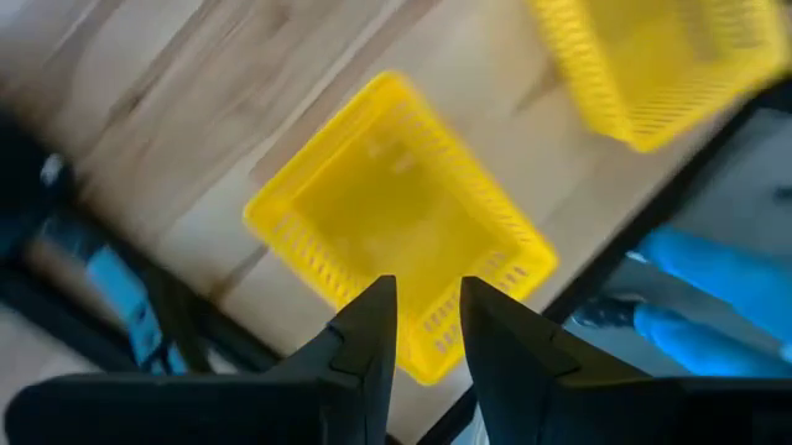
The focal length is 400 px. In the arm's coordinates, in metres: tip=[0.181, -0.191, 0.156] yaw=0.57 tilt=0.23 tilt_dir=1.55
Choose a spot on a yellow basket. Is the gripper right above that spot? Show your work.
Yellow basket: at (380, 204)
Spot straight below the gripper: (381, 213)
Gap right in the picture ≈ 0.000 m
Gap up in the picture ≈ 0.007 m
Picture right, in the arm's axes = (cos(yaw), sin(yaw)) = (cos(0.57), sin(0.57)) = (0.842, 0.540)
Picture up, in the arm's axes = (-sin(yaw), cos(yaw)) = (-0.540, 0.842)
Move = gap right · picture right + gap up · picture up = 0.000 · (0.842, 0.540) + 0.007 · (-0.540, 0.842) = (-0.004, 0.006) m
New position = tip + move = (0.181, -0.191) + (-0.004, 0.006) = (0.177, -0.185) m
Length of the move = √((-0.004)² + 0.006²) = 0.007 m
Lined up (within 0.02 m)? 0.007 < 0.02, so yes
